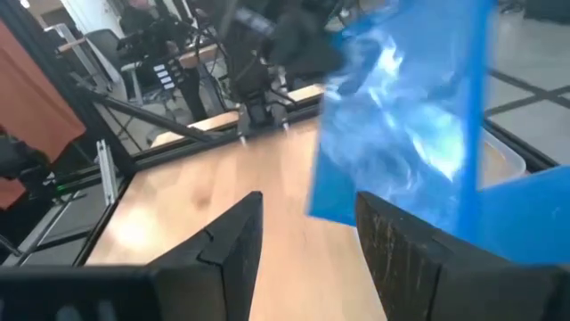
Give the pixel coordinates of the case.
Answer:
(402, 134)

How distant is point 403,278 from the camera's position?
74 millimetres

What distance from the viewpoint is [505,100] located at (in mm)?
1987

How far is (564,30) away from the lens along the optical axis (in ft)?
8.262

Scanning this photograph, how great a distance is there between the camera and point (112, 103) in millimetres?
615

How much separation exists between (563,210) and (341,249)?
22.1 cm

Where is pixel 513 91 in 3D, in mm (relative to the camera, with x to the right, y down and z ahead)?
(1656, -484, 2046)

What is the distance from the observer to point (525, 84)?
2.073 m

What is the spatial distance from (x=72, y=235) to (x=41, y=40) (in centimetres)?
37.8

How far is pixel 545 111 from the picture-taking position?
1.789 metres

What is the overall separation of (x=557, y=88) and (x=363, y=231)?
2611mm

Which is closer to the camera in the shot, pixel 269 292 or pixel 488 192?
pixel 488 192

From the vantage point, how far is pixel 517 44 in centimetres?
258.0

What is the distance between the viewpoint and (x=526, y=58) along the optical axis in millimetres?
2338

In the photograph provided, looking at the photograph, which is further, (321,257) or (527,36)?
(527,36)

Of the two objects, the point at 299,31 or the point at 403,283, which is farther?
the point at 299,31

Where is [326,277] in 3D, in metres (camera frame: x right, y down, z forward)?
(0.053, 0.144, 0.348)

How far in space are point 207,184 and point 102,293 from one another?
1.870 ft
